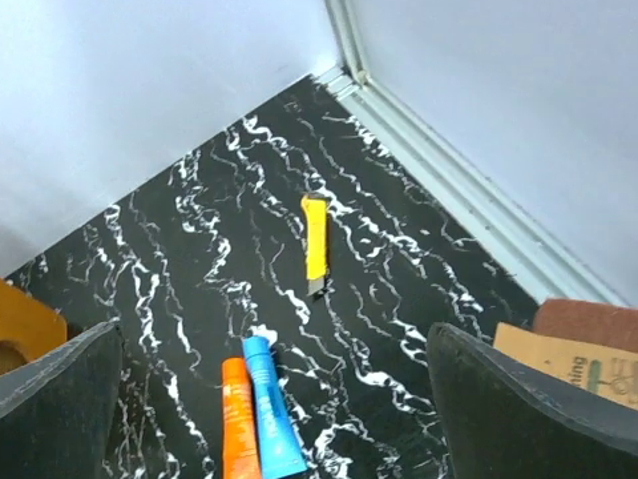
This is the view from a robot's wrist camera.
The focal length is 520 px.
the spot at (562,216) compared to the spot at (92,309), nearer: the spot at (562,216)
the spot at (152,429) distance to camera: 576 mm
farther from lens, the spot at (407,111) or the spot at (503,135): the spot at (407,111)
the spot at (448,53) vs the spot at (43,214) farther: the spot at (43,214)
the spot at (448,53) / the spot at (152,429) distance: 525 mm
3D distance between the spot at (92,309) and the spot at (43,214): 177 mm
